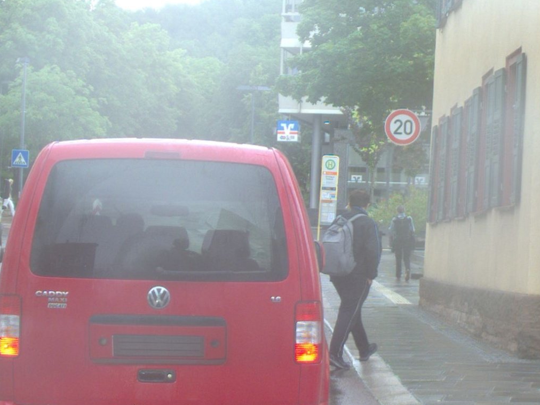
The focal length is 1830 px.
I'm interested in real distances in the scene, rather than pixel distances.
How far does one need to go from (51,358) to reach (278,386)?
3.52 ft

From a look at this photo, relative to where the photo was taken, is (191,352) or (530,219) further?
(530,219)

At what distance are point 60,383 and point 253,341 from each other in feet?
3.03

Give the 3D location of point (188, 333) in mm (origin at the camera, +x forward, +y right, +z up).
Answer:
(8553, -381, -610)

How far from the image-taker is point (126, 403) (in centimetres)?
852

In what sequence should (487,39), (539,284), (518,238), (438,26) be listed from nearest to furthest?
(539,284)
(518,238)
(487,39)
(438,26)

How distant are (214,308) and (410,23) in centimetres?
2693

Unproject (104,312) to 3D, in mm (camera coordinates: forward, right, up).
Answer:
(8552, -776, -512)

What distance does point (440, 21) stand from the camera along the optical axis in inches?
1309

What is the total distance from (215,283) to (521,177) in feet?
39.4

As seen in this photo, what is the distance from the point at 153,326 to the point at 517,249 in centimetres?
1201

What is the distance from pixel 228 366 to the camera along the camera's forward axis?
8559 millimetres

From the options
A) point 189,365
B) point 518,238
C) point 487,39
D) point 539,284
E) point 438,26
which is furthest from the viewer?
point 438,26

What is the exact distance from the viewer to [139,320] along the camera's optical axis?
337 inches

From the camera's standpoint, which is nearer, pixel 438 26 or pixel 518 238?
pixel 518 238

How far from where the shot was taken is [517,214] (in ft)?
66.2

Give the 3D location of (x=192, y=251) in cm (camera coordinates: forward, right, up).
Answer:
(859, -36, -23)

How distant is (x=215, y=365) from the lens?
856cm

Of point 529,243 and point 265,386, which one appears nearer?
point 265,386

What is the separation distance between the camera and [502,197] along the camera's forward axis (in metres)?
21.5

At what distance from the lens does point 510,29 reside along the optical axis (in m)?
21.7

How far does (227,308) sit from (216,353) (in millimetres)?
218

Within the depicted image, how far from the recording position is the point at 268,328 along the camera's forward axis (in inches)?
338
